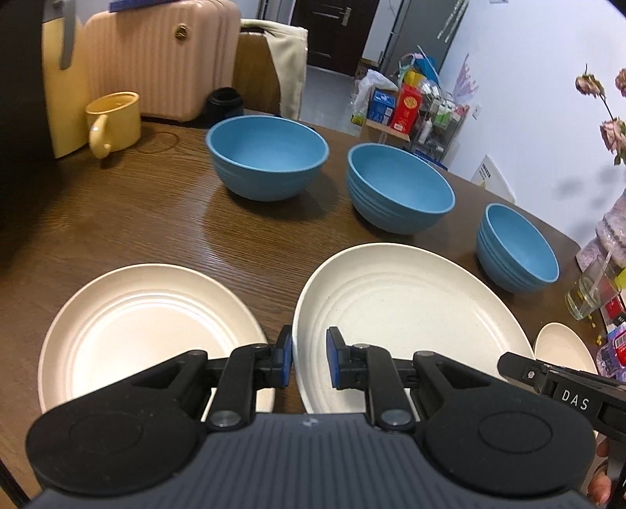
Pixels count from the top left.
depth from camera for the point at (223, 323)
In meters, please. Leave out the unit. 0.234
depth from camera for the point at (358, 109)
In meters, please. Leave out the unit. 2.026
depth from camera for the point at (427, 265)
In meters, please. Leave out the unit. 0.215
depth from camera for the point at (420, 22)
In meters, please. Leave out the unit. 1.934
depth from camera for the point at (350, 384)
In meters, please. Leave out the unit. 0.100
